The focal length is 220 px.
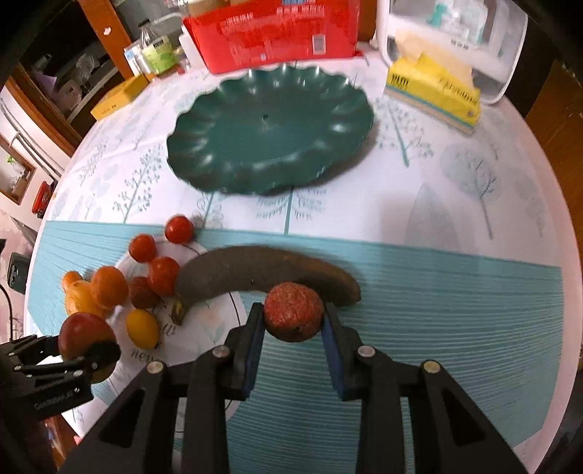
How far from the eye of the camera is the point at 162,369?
6.0cm

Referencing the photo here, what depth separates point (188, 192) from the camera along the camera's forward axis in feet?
0.713

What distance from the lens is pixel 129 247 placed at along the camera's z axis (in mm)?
179

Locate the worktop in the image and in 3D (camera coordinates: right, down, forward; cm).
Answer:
(437, 328), at (11.8, 6.3, 14.5)

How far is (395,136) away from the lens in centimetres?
21.0

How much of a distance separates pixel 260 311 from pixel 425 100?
31.1 centimetres

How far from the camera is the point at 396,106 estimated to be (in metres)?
0.229

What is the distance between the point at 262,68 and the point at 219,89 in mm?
116

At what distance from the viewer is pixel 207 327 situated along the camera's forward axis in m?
0.169

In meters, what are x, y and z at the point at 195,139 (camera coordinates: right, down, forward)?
(-0.121, -0.140, 0.234)

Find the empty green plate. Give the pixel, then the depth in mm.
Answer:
(270, 135), 223 mm

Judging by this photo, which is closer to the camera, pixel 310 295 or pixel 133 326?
pixel 310 295

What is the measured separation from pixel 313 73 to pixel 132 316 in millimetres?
360

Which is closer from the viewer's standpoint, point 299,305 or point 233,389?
point 233,389

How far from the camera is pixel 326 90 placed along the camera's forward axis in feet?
0.766

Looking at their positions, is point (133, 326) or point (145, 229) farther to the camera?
point (145, 229)

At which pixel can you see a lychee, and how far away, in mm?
[293,312], 102 mm

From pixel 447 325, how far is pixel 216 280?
0.189 meters

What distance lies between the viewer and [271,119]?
0.232 meters

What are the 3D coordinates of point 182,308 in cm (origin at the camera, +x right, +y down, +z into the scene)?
(-9.2, 4.8, 16.5)
